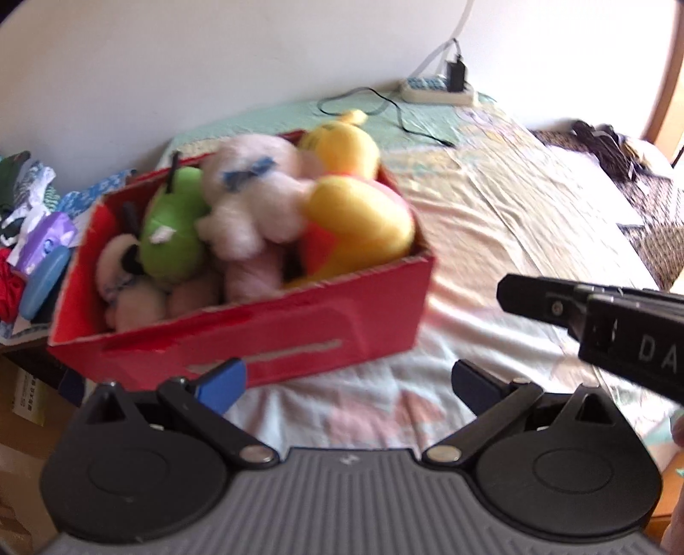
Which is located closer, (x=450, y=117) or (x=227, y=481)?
(x=227, y=481)

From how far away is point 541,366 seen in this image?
26.3 centimetres

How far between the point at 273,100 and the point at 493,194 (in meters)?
0.517

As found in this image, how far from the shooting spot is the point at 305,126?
0.555 metres

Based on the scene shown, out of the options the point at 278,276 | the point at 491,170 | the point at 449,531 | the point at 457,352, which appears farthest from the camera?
the point at 491,170

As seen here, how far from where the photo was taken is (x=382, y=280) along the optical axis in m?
0.187

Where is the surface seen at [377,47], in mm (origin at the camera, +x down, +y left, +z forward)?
(-520, -55, 558)

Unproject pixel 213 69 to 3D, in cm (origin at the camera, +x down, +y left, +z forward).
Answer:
(-45.9, 29.6, 51.9)

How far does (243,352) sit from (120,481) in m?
0.172

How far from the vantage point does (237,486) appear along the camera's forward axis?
0.047 meters

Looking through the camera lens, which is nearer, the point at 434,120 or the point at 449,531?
the point at 449,531

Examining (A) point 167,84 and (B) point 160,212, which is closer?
(B) point 160,212

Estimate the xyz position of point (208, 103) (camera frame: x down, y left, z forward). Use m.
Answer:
(-0.407, 0.324, 0.579)

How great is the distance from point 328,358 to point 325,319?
62 millimetres

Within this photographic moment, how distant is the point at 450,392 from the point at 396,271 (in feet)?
0.467

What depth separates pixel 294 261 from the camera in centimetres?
22.8

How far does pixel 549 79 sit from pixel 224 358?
3.323 feet

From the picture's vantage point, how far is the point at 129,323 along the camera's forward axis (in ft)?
0.704

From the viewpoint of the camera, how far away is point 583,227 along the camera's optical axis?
37.0 centimetres

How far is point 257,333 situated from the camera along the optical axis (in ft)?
0.643

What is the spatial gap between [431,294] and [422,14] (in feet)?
2.063

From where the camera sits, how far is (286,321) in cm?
19.3

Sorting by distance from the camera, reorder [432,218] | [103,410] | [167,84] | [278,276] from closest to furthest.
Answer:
[103,410] < [278,276] < [432,218] < [167,84]
